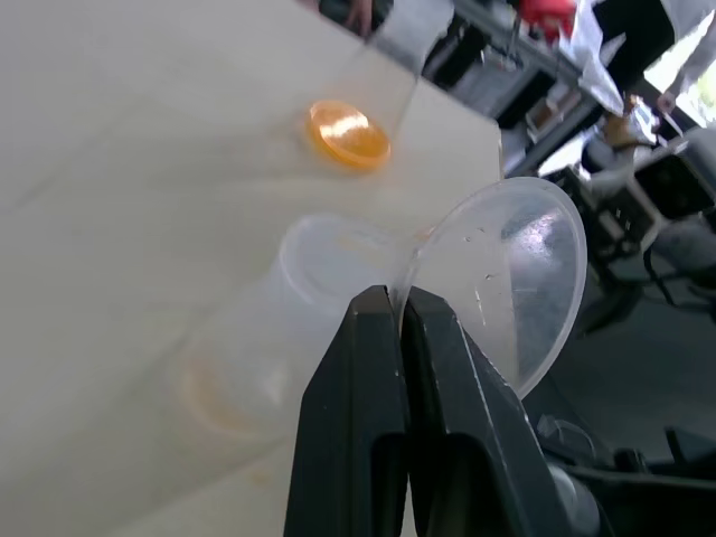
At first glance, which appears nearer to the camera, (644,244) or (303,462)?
(303,462)

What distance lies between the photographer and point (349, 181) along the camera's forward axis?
421 mm

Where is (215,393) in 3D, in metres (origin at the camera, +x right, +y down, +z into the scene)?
(-0.082, 0.071, 0.253)

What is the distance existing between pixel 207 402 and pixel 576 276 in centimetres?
20.2

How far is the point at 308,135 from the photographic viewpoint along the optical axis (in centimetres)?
43.5

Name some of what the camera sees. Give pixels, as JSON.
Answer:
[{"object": "funnel", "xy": [502, 281]}]

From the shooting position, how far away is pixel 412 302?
3.25 inches

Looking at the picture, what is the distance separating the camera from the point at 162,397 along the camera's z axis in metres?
0.240

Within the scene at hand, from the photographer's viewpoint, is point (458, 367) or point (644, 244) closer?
point (458, 367)

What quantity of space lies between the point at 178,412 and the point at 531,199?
21.0 centimetres

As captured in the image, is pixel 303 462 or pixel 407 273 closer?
pixel 303 462

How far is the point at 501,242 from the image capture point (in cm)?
13.1

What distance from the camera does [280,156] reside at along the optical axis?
39.9 cm

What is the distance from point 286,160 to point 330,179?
43 millimetres

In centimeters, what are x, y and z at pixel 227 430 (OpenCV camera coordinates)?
(-7.3, 8.9, 24.4)

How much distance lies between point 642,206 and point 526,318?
0.845 feet

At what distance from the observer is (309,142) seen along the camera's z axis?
428 mm

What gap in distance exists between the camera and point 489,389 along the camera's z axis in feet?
0.211
